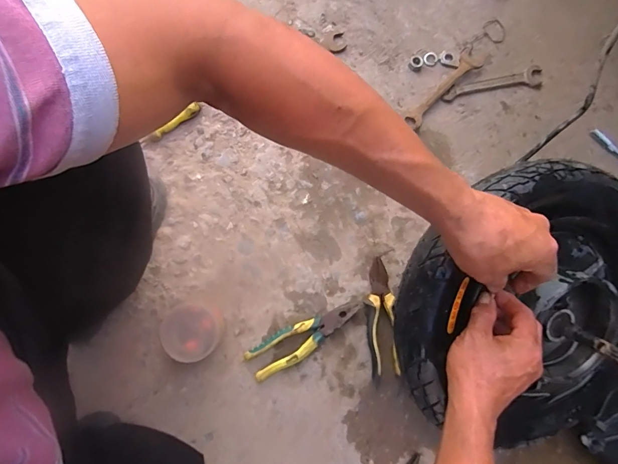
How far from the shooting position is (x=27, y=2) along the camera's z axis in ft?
0.539

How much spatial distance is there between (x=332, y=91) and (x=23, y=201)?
1.167 ft

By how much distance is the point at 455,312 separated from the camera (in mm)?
422

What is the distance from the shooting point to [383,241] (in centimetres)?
63.7

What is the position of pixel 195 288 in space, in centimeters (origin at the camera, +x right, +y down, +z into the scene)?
(-19.3, 9.6, 62.5)

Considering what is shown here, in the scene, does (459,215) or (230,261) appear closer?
(459,215)

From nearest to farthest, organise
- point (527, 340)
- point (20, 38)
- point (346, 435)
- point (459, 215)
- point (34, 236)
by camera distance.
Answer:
point (20, 38) → point (459, 215) → point (527, 340) → point (34, 236) → point (346, 435)

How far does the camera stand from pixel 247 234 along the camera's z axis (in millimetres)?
644

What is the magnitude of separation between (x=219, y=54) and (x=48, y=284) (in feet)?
1.237

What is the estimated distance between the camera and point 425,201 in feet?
0.987

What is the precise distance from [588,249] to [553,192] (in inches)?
3.94

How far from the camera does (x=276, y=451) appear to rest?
0.578 m

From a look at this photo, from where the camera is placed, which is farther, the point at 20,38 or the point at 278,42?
the point at 278,42

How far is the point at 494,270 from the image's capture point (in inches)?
12.92

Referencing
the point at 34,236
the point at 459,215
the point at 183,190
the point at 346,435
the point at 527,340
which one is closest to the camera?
the point at 459,215

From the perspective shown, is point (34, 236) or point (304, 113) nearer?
point (304, 113)

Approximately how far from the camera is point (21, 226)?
40.2 cm

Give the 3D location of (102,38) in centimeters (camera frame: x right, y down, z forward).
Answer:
(-10.4, -9.7, 18.5)

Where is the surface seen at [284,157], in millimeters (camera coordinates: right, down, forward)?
(-44, -132, 657)

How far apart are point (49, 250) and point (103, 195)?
0.288 ft

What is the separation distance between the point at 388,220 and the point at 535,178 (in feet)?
0.838

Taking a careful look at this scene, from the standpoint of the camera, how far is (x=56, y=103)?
172 mm

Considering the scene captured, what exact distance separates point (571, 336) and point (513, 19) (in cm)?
60.0
